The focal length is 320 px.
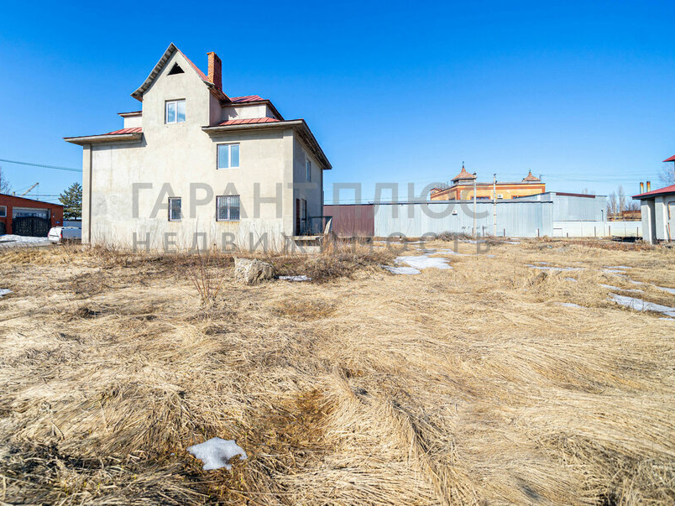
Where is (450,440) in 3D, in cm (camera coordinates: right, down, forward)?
(69, 116, 204)

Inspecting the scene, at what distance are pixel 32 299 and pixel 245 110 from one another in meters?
11.6

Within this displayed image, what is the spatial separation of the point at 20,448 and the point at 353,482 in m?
1.90

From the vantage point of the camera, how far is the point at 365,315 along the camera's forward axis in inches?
192

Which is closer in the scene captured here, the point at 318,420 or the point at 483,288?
the point at 318,420

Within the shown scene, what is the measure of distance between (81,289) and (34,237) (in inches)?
1103

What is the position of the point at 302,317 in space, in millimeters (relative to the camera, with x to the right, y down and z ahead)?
(-551, 983, 4834)

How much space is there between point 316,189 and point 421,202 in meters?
14.9

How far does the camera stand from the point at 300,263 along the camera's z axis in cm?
1020

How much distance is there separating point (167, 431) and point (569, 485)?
2286mm

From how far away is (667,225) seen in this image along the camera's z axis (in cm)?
1955

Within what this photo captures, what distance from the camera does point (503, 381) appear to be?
2955 millimetres

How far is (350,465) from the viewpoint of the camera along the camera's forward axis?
181 cm

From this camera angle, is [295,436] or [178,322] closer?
[295,436]

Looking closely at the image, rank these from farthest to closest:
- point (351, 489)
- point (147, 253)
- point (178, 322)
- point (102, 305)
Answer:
point (147, 253), point (102, 305), point (178, 322), point (351, 489)

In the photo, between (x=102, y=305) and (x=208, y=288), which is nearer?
(x=102, y=305)

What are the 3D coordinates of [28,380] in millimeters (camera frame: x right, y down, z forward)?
(-2615, 1077, 2484)

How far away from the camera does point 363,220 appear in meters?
30.4

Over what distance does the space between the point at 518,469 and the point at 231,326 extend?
3.40 metres

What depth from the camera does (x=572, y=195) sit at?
109 ft

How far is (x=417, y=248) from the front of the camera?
17.0m

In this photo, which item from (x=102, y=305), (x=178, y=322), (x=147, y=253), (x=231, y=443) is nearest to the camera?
(x=231, y=443)

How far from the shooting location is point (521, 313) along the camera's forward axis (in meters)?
5.08
